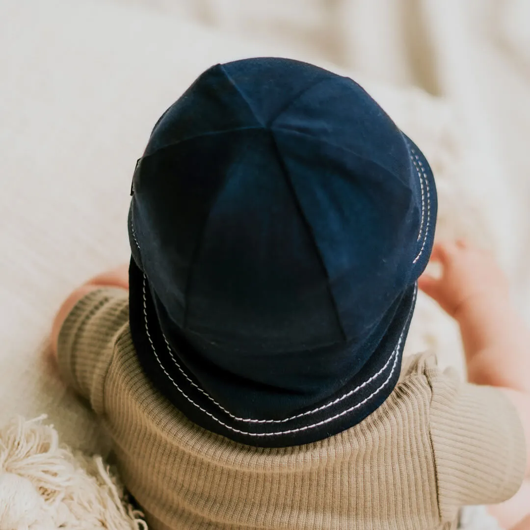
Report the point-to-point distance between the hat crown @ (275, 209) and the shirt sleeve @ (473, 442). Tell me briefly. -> I get 9.2 in.
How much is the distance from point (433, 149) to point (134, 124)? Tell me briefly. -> Best guess: 10.8 in.
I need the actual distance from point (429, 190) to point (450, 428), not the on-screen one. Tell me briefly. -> roughly 5.7 in
